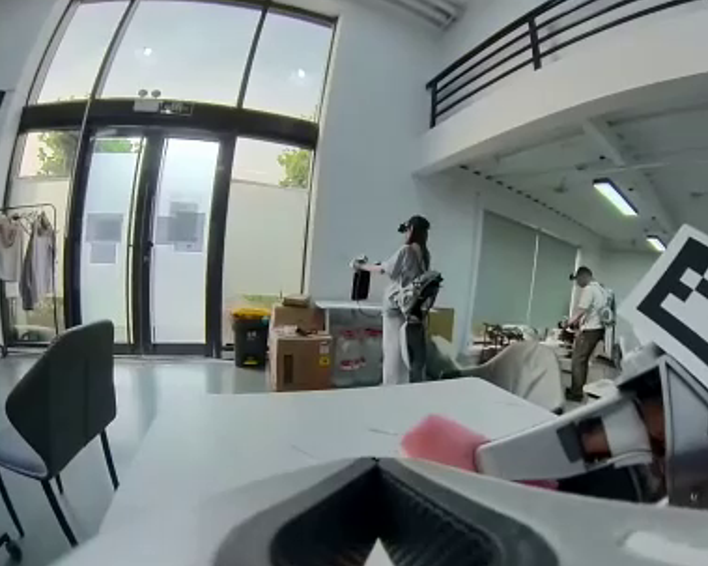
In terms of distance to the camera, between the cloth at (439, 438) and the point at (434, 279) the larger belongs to the point at (434, 279).
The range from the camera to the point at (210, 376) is 228 centimeters.
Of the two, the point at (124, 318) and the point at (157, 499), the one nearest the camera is the point at (157, 499).
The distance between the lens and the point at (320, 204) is 285 centimeters.
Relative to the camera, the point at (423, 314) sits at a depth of 220 centimeters.
